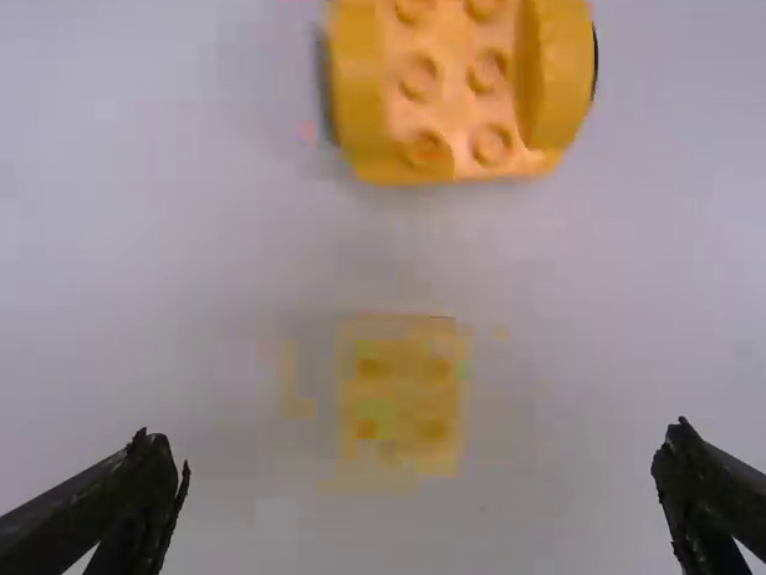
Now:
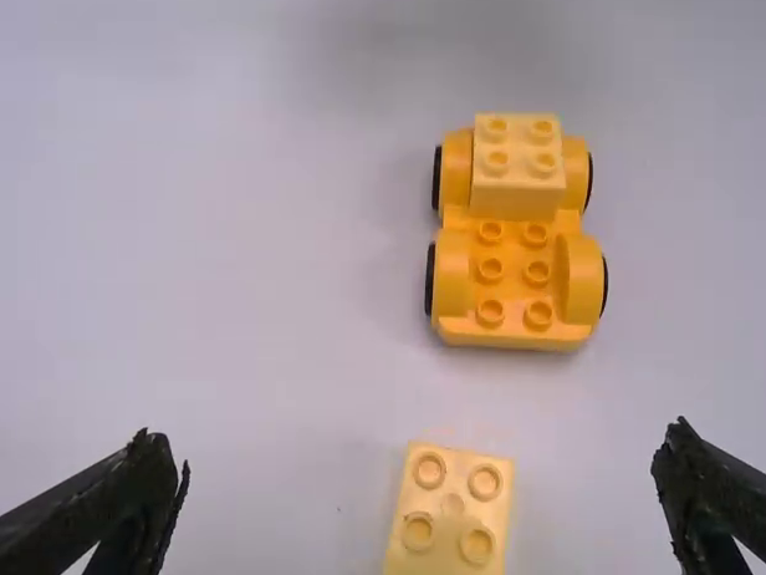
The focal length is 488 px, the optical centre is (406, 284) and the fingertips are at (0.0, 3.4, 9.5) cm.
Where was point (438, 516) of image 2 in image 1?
[387, 407]
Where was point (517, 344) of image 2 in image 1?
[464, 182]
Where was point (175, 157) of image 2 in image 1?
out of view
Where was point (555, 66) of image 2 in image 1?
out of view
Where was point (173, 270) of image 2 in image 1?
out of view
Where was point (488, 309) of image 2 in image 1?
[421, 148]
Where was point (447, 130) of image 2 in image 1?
out of view
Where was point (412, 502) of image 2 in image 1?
[356, 394]
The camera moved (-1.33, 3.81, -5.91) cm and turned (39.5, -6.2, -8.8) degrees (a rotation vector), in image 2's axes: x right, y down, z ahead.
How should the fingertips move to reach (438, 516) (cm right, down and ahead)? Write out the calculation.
In image 1: (387, 407)
Lens distortion: small
Corrected for the turn = (387, 407) rotated by (-39.5, 6.2, 8.8) degrees = (379, 941)
Shift in y = 941 - 516 = 425 px
Pixels from centre = 941 - 284 = 657 px
Depth = (focal length × move down - pixels from centre × move ahead) / shift = (488 × 3.81 - 657 × (-5.91)) / 425 = (1859.28 - (-3882.87)) / 425 = 5742.15 / 425 = 13.5 cm
Right of the camera = (x - centre x) × depth / focal length = (438 - 406) × 13.5 / 488 = 0.9 cm
Down from the camera = (y - centre y) × depth / focal length = (516 - 284) × 13.5 / 488 = 6.4 cm
From the fingertips = (right, down, depth) - fingertips = (0.9, 6.4, 13.5) - (0.0, 3.4, 9.5) = (0.9, 3.0, 4.0) cm
Between the fingers? no
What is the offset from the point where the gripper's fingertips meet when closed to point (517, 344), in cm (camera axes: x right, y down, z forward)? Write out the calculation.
In image 1: (464, 182)
Lens distortion: small
Corrected for the turn = (464, 182) rotated by (-39.5, 6.2, 8.8) degrees = (518, 558)
Shift in y = 558 - 344 = 214 px
Pixels from centre = 558 - 284 = 274 px
Depth = (focal length × move down - pixels from centre × move ahead) / shift = (488 × 3.81 - 274 × (-5.91)) / 214 = (1859.28 - (-1619.34)) / 214 = 3478.62 / 214 = 16.3 cm
Right of the camera = (x - centre x) × depth / focal length = (517 - 406) × 16.3 / 488 = 3.7 cm
Down from the camera = (y - centre y) × depth / focal length = (344 - 284) × 16.3 / 488 = 2.0 cm
From the fingertips = (right, down, depth) - fingertips = (3.7, 2.0, 16.3) - (0.0, 3.4, 9.5) = (3.7, -1.4, 6.8) cm
Between the fingers? no
